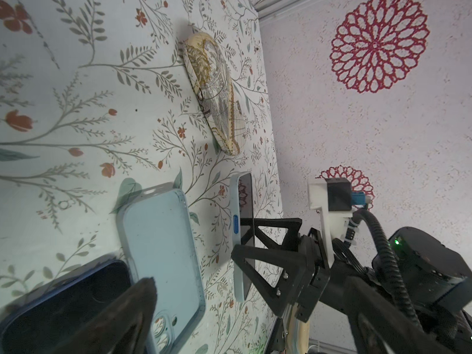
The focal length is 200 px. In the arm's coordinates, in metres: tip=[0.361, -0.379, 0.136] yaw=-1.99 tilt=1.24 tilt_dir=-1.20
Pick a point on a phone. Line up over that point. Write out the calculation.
Phone: pixel (246, 234)
Going straight down, the gripper lands at: (105, 268)
Gap right in the image ≈ 0.137 m
Gap up in the image ≈ 0.023 m
Image right, in the arm's axes = (cos(yaw), sin(yaw)) = (cos(-1.99), sin(-1.99)) = (-0.407, -0.913)
Image up, in the arm's axes = (-sin(yaw), cos(yaw)) = (0.913, -0.407)
Move = gap right × image right + gap up × image up = 0.137 × (-0.407, -0.913) + 0.023 × (0.913, -0.407) = (-0.035, -0.134) m
New position = tip + move = (0.361, -0.379) + (-0.035, -0.134) = (0.326, -0.513) m
Distance to move = √((-0.035)² + (-0.134)²) = 0.138 m
Lined up before moving (within 0.02 m)? 0.138 ≥ 0.02, so no
